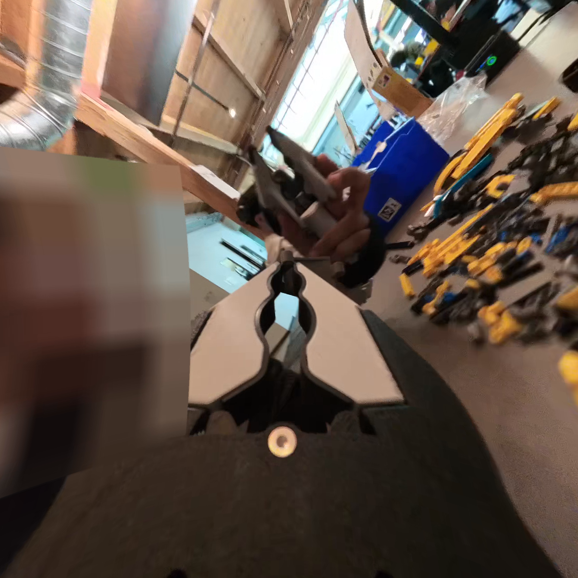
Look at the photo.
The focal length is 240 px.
Tell me how far into the scene the spot at pixel (483,114) sits, measured from the camera.
=> roughly 438 mm
If you measured straight from the spot at pixel (483,114) to the spot at pixel (311,378) with a ruler, what would you get?
=> roughly 609 mm
Would the spot at pixel (311,378) be farther from the viewpoint than the spot at pixel (19,57)? Write 1 for yes and 0 for no.
=> 0
Find the distance between the spot at pixel (48,496) and the spot at pixel (377,101).
=> roughly 1717 mm
What's the straight distance from the spot at pixel (223,388) over to the spot at pixel (518,228)?
=> roughly 276 mm
